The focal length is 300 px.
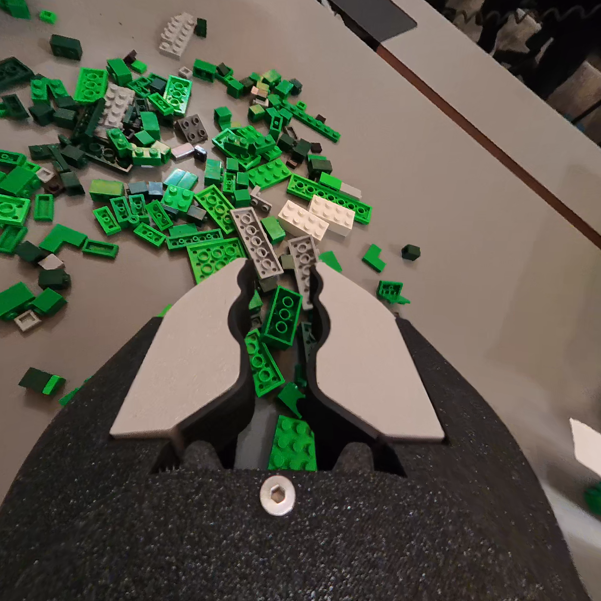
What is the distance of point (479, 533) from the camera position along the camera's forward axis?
4.9 centimetres

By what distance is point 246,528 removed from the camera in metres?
0.05

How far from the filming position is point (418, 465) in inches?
2.38

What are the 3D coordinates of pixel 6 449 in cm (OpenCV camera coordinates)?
(-12.1, 6.1, 11.8)

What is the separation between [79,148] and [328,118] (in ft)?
0.62

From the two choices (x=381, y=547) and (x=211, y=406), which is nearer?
(x=381, y=547)

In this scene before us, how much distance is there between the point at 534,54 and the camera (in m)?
1.71

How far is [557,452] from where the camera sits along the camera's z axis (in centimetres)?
20.9

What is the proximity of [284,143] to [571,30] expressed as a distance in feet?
5.13

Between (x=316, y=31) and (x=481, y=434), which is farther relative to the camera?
(x=316, y=31)

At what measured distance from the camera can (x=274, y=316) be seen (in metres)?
0.16

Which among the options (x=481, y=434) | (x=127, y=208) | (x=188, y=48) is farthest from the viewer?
(x=188, y=48)

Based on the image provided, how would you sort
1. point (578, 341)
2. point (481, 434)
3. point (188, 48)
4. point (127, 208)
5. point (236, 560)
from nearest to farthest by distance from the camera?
point (236, 560) → point (481, 434) → point (127, 208) → point (188, 48) → point (578, 341)

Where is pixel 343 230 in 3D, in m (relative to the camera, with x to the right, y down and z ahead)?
(0.028, -0.049, 0.208)

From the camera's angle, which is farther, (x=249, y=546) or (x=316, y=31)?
(x=316, y=31)

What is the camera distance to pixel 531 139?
0.35 meters

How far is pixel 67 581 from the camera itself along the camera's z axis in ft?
0.13

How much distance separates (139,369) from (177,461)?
2.4 centimetres

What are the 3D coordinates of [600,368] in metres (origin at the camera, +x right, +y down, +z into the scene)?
(0.226, 0.050, 0.249)

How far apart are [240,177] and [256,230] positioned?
1.65 inches

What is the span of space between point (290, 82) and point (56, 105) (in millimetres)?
169

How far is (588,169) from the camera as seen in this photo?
1.186 ft

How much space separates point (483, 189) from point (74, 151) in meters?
0.32
